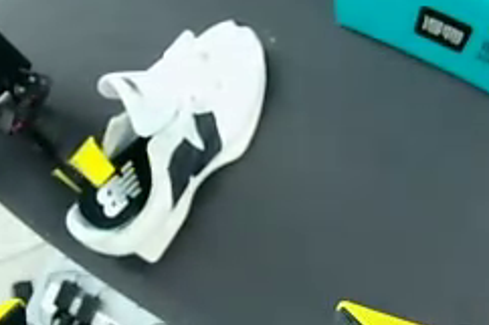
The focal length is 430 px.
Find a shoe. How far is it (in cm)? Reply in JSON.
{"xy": [180, 118], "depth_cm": 40.6}
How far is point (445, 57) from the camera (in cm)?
39.4
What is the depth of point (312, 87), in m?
0.47
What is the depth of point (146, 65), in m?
0.55
